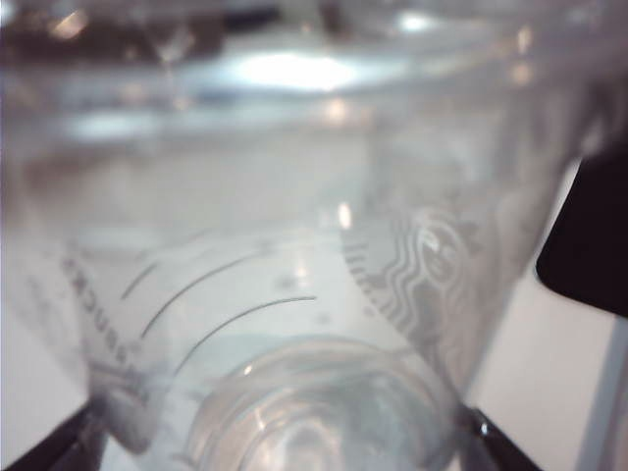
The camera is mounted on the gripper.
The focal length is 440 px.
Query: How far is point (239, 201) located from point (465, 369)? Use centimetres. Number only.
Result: 13.6
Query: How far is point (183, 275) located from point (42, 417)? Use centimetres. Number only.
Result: 7.6
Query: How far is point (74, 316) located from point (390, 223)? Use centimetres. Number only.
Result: 15.2
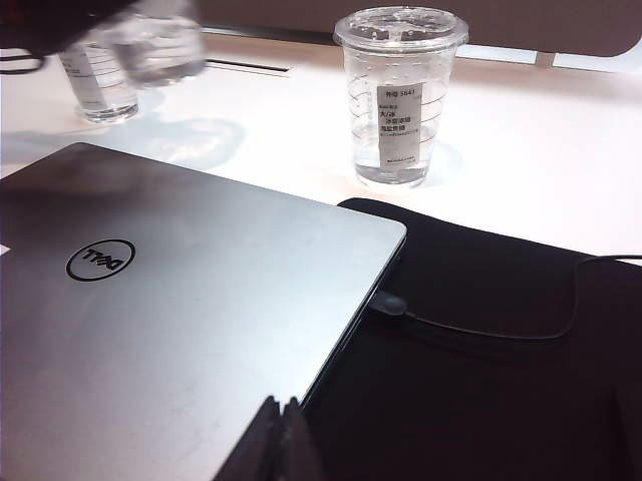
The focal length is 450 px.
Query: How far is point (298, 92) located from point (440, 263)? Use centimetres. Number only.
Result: 34.6
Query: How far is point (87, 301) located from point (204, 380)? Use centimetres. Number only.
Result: 9.3
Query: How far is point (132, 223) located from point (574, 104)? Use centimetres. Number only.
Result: 46.8
